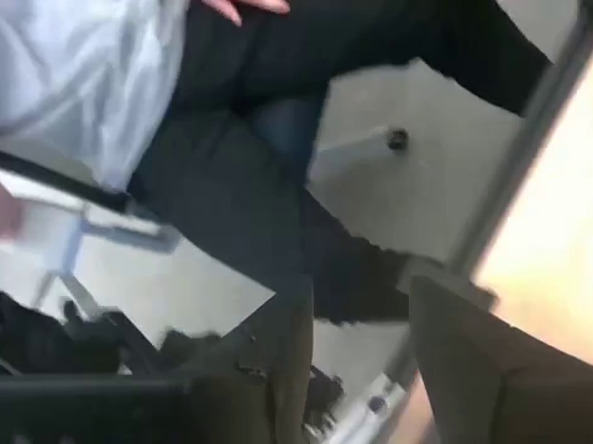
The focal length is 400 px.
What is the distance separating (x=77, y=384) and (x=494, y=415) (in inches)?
2.34

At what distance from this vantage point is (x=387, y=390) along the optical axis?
26.3 cm

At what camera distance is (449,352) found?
3.05 inches

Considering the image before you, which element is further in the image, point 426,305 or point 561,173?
point 561,173

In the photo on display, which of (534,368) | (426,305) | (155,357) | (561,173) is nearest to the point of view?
(534,368)

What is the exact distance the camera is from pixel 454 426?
7.6 cm

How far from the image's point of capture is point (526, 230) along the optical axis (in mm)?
244

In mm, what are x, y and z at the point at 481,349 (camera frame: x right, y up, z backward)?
(31, -22, -65)

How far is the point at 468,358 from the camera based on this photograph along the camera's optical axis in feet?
0.228

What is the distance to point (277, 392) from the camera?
60 mm

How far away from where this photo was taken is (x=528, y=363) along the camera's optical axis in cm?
5.9

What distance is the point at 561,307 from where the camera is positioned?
22.4cm

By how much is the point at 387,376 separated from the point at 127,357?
0.250 meters

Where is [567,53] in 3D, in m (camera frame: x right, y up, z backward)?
(0.182, 0.114, -0.252)

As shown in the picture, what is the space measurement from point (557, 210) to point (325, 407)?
0.706ft

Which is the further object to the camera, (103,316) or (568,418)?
(103,316)

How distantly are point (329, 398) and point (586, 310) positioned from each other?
187 mm
